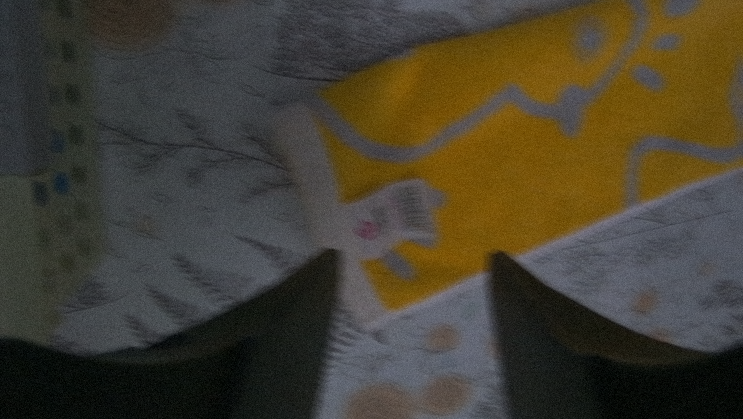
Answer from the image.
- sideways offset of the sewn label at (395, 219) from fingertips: left: 1 centimetre
